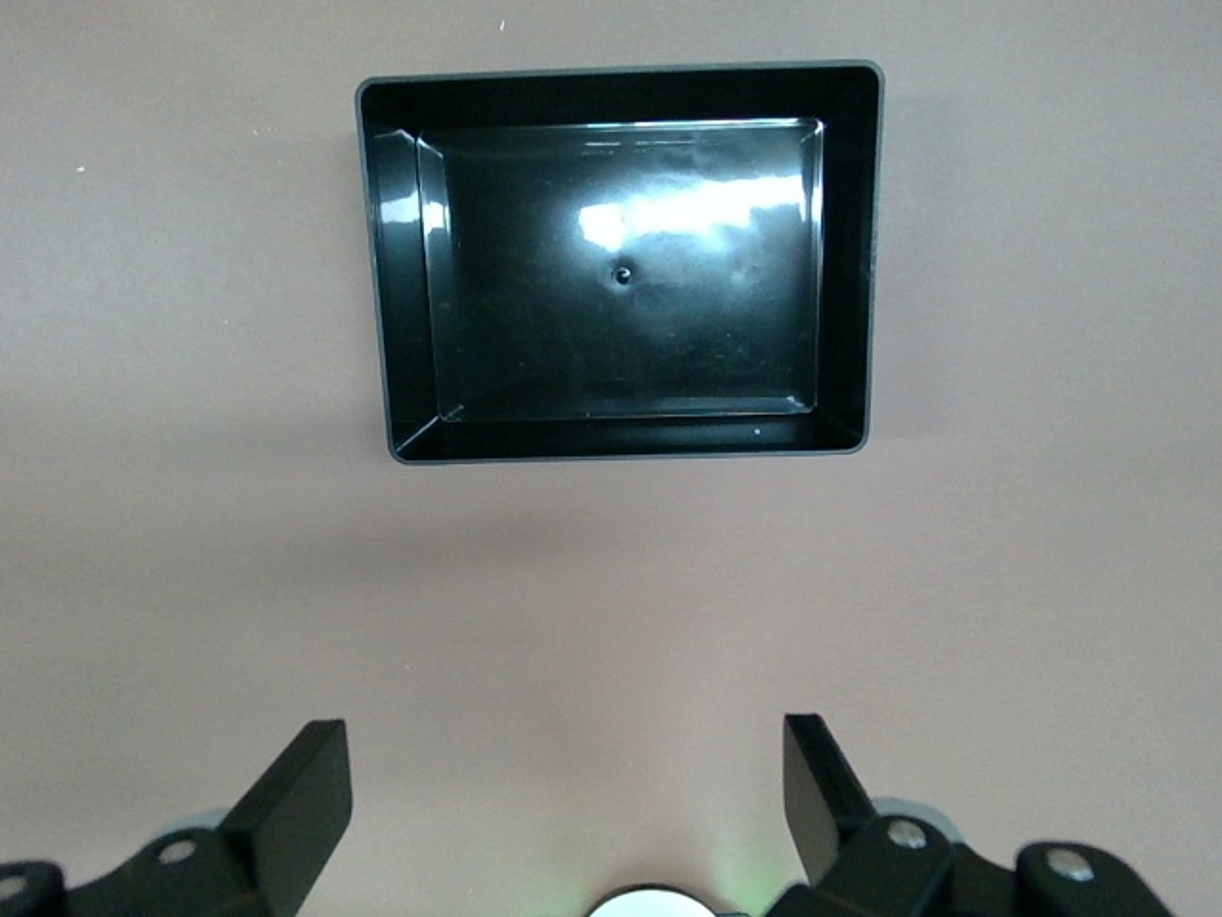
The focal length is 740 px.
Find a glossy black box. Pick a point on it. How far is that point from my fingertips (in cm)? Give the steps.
Where the fingertips would meet: pixel (567, 730), depth ≈ 16.4 cm
Glossy black box: pixel (625, 256), depth ≈ 56.5 cm
Forward = object depth - fingertip depth = 56.5 - 16.4 = 40.1 cm
Right of the fingertips ≈ 1.8 cm
Down from the fingertips ≈ -21.6 cm
Total distance = √(forward² + right² + down²) = √(40.1² + 1.8² + (-21.6)²) = 45.6 cm
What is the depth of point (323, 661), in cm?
64.2
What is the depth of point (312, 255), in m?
0.569
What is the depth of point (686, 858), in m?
0.678
